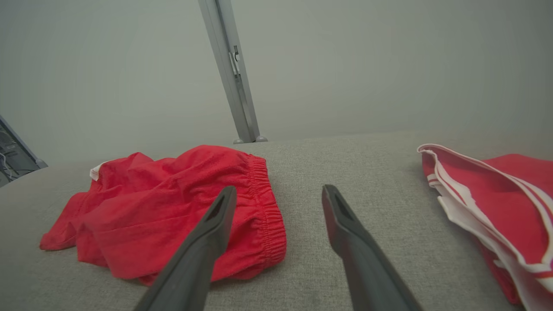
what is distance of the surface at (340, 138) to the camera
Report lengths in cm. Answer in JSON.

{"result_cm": 35.8}

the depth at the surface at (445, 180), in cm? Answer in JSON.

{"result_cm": 19.7}

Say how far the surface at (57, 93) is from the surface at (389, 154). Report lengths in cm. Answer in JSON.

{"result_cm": 99.6}

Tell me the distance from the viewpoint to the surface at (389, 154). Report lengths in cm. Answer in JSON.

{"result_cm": 28.5}

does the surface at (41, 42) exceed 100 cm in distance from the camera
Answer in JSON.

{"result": false}

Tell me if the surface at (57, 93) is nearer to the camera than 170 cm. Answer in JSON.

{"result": true}

